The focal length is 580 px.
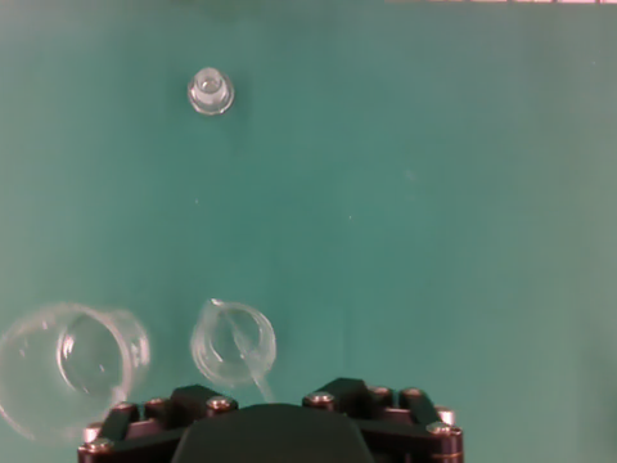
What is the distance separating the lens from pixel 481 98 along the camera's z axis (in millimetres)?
514

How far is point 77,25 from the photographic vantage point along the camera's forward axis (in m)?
0.485

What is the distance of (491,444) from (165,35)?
43.8 cm

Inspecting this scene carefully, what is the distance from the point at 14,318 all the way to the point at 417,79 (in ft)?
1.283

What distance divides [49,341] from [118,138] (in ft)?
0.575

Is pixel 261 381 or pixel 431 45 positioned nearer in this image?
pixel 261 381

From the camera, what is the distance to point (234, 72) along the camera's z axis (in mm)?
495

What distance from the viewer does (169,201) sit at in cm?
47.9

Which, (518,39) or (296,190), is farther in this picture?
(518,39)

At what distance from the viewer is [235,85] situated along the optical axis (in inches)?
19.45

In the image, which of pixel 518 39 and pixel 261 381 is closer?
pixel 261 381

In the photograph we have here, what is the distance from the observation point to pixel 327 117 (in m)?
0.499

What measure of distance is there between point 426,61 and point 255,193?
0.188 metres

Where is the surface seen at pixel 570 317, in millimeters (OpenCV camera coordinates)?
(221, 72, 505)

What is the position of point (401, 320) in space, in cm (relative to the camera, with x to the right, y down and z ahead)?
(7.8, 7.5, 49.0)

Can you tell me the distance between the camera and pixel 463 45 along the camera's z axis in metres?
0.517

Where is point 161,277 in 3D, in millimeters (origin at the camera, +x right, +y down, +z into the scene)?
(-122, 38, 473)

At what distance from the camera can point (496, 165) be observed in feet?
1.674

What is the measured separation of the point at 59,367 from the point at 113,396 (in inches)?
1.93

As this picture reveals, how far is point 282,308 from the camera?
481 millimetres

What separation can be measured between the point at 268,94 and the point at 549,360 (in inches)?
12.86
